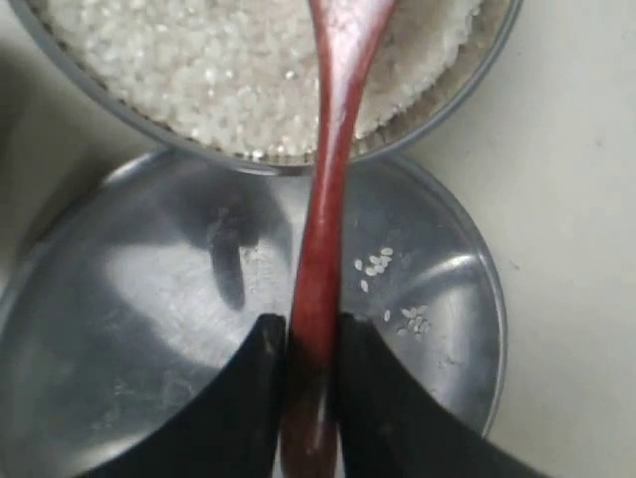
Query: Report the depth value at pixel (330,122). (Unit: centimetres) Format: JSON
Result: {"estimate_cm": 10.4}
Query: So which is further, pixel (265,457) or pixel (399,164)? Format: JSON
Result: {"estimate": "pixel (399,164)"}
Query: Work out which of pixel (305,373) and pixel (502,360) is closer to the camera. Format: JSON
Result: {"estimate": "pixel (305,373)"}
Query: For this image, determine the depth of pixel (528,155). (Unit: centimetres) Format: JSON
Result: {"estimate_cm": 22.8}
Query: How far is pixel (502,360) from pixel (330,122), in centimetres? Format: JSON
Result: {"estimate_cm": 16.0}
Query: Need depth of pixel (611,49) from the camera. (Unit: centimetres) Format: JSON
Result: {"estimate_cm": 23.2}
